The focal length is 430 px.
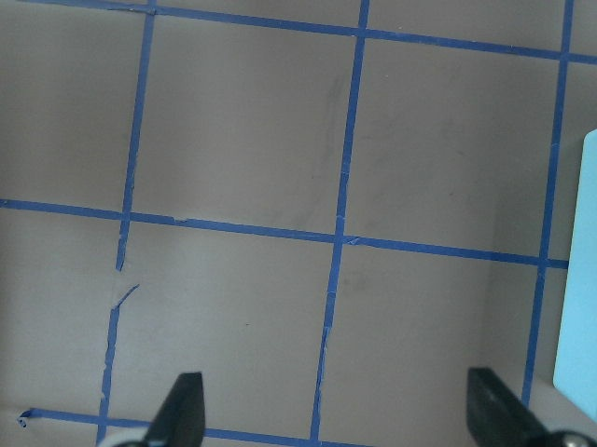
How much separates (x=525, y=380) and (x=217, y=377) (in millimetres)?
357

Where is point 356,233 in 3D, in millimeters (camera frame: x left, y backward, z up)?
(-61, -496, -15)

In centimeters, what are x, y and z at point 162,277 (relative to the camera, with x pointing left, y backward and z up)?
(16.3, -49.6, -6.6)

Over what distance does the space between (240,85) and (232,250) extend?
191mm

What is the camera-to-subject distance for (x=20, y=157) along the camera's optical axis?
494mm

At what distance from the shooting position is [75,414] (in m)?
0.497

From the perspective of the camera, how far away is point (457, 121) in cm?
49.5

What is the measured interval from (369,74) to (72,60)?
342mm

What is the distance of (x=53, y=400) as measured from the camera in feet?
1.628

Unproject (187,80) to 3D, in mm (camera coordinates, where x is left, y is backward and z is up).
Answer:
(133, -494, 161)

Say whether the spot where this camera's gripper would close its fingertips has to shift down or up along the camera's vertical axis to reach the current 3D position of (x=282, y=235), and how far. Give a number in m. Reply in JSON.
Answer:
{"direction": "up", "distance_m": 0.043}

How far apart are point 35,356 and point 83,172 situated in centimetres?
22.0

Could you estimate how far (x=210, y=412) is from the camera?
0.497 meters

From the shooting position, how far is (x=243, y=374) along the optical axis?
1.630ft

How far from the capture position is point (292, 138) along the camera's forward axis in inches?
19.46

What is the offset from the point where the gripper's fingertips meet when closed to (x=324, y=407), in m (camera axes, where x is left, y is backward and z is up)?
(-0.012, -0.338, -0.156)

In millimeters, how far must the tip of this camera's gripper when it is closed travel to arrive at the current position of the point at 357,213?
347

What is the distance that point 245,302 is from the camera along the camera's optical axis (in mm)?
496

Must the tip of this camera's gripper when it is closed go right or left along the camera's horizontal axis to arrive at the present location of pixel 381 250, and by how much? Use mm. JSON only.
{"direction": "right", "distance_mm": 78}

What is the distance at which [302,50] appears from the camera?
0.494 m

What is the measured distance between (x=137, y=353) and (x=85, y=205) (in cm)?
18.1

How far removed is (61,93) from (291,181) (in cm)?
28.3
